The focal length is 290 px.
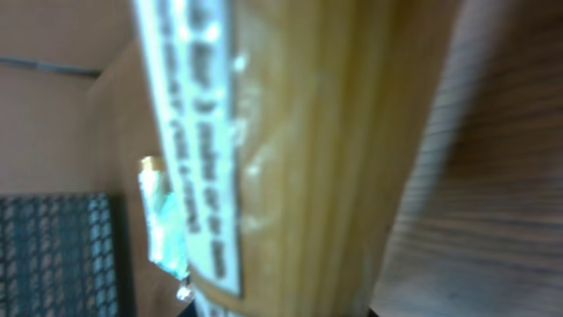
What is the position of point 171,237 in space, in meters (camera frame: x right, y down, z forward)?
(-0.178, 0.132, 0.471)

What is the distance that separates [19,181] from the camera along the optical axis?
0.830 metres

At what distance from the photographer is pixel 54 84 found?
0.917 meters

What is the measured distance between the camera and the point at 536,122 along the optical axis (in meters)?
0.171

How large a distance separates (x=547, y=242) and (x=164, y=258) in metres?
0.491

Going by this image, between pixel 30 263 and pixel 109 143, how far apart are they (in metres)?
0.343

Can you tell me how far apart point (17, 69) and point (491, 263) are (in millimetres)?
1186

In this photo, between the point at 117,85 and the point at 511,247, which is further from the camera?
the point at 117,85

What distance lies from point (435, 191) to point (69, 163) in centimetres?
108.0

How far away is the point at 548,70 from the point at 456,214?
4.09 inches

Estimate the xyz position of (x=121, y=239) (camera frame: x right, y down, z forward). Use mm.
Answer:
(-381, 198, 688)

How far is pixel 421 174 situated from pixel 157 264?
0.559m

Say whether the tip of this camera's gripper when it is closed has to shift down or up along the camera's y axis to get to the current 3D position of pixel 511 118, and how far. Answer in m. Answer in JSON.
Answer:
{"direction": "up", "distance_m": 0.059}

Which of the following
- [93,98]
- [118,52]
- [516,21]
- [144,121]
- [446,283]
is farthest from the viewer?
[93,98]

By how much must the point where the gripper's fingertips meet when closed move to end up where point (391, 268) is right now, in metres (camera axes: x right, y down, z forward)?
(0.094, 0.058, 0.142)

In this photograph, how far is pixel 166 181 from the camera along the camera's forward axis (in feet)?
1.607

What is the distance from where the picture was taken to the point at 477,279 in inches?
7.64

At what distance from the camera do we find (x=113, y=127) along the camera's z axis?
76.4cm

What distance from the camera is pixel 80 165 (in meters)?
0.952

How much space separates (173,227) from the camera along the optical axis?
1.533 ft

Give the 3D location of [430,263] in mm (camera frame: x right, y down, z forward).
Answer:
(115, 81, 215)

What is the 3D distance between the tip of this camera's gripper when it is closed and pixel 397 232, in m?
0.171

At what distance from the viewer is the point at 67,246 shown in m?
0.600

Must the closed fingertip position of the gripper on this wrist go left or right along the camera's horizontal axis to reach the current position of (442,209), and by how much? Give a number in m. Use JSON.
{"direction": "right", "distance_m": 0.121}

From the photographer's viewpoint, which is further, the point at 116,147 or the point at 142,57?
the point at 116,147

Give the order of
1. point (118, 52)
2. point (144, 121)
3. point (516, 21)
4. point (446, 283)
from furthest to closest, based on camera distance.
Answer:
point (118, 52)
point (144, 121)
point (446, 283)
point (516, 21)
